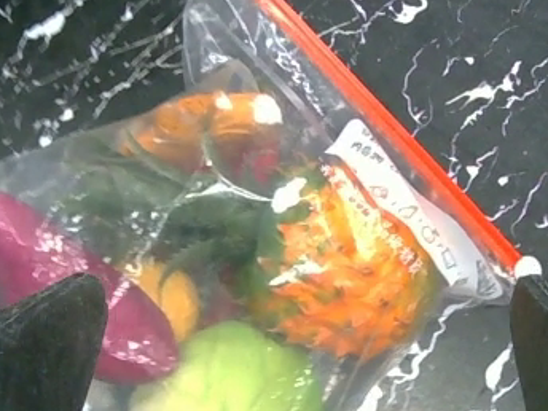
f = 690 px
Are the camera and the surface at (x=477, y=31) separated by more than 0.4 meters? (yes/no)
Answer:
yes
